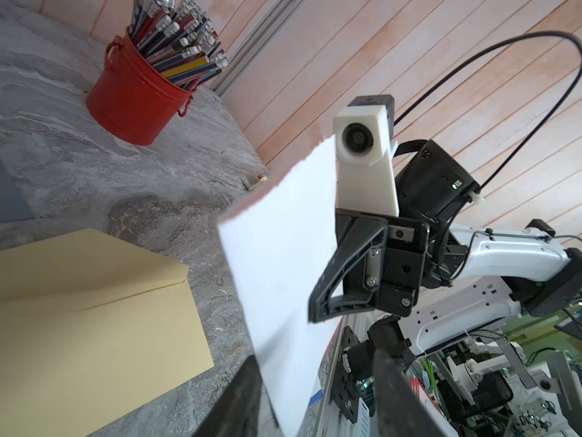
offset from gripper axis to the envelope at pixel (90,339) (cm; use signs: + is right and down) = -19.8, 9.1
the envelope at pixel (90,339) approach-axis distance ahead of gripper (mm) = 85
